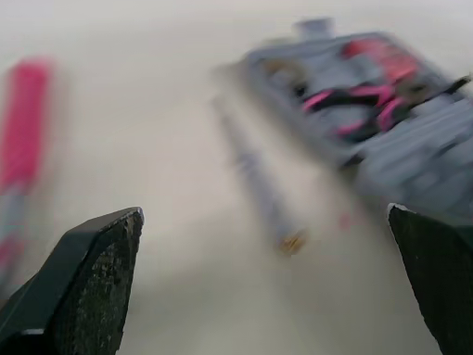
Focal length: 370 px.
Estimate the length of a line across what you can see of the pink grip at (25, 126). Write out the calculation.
True size ~ 2.2 cm
Edges: (3, 124), (42, 129)
Size in the image = sqrt((42 - 3)**2 + (129 - 124)**2) = 39 px
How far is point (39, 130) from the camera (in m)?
0.200
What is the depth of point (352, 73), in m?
0.313
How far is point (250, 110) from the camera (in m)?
0.262
